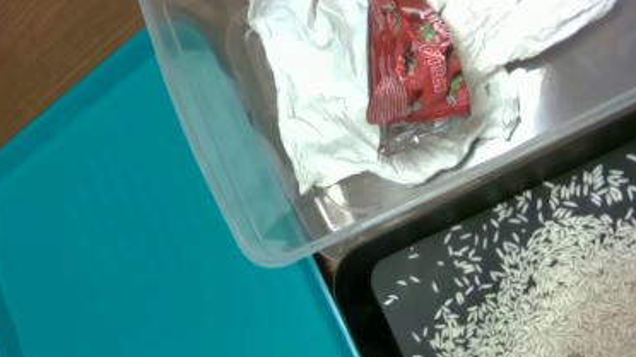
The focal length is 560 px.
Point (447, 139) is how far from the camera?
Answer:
roughly 32.0 cm
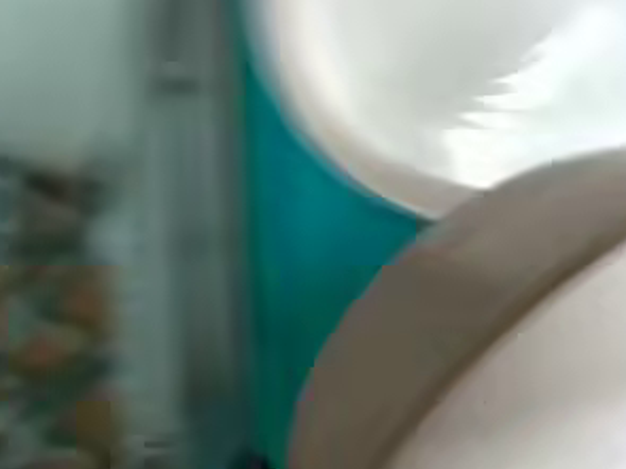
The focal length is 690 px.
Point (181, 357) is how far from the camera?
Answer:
roughly 27.9 cm
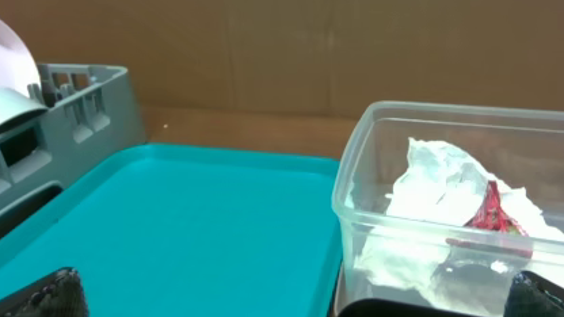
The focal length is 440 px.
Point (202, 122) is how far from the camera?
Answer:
roughly 66.0 cm
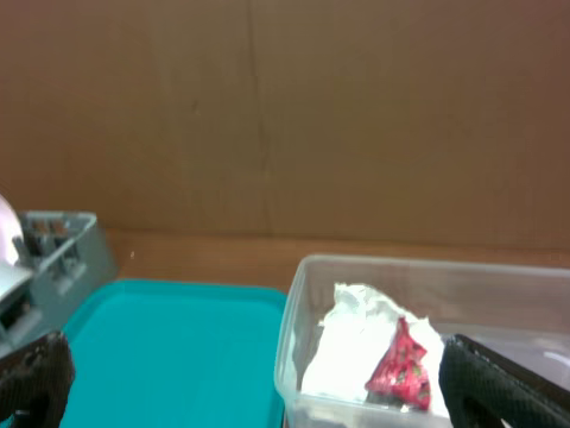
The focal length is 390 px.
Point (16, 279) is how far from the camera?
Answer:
roughly 41.9 cm
